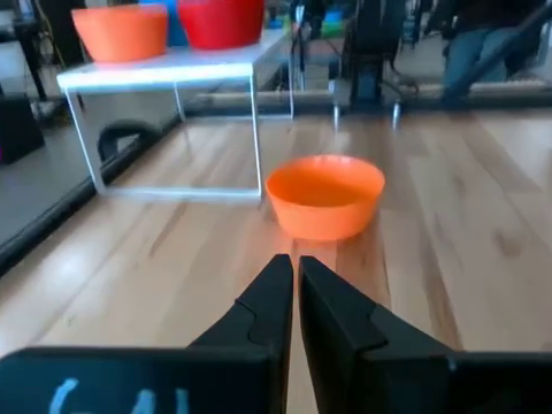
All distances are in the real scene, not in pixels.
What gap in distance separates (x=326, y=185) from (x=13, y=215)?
2259 millimetres

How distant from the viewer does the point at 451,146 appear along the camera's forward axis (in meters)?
0.522

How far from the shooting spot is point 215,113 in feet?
2.383

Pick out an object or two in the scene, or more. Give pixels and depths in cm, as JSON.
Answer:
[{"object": "bowl", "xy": [326, 196], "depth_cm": 40.3}]

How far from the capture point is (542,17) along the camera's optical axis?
579 mm

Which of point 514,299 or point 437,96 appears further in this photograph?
point 437,96

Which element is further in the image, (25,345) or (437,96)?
(437,96)

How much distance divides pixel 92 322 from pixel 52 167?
9.095 ft

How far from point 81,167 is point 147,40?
2432mm

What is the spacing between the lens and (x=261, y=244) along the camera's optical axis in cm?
36.1

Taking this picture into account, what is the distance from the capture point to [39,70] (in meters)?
3.213

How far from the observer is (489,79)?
2.214 ft

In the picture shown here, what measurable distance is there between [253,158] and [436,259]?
300 millimetres

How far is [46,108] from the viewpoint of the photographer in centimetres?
321.4

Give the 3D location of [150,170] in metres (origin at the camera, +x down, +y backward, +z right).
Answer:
(-0.052, -0.531, -0.181)

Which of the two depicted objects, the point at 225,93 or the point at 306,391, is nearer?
the point at 306,391

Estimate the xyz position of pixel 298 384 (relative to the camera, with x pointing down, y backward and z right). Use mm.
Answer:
(111, -232, 14)

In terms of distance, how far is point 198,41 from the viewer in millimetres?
460
